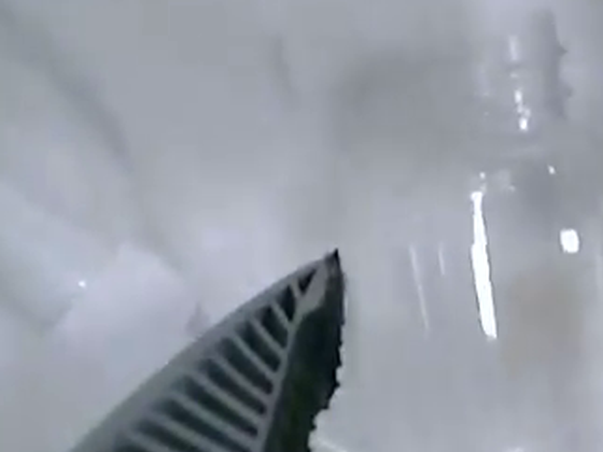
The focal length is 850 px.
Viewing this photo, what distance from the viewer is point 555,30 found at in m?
0.13

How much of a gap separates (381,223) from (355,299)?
16mm

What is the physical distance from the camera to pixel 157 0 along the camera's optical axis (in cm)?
13.2

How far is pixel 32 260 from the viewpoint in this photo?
0.15 metres

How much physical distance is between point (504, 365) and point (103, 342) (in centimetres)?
7.2

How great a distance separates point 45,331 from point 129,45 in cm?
5.6

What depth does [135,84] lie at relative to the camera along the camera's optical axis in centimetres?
13.8

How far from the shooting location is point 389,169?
0.14m

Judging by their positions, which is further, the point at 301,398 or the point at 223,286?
the point at 223,286

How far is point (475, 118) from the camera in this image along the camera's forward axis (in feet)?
0.44

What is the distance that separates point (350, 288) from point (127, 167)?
0.04 metres

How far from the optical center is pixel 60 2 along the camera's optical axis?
0.13m

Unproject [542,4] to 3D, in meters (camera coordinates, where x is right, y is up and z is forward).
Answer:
(0.037, 0.034, 0.125)

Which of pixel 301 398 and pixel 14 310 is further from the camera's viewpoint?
pixel 14 310

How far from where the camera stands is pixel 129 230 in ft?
0.49

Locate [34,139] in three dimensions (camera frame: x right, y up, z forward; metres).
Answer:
(-0.044, 0.015, 0.145)
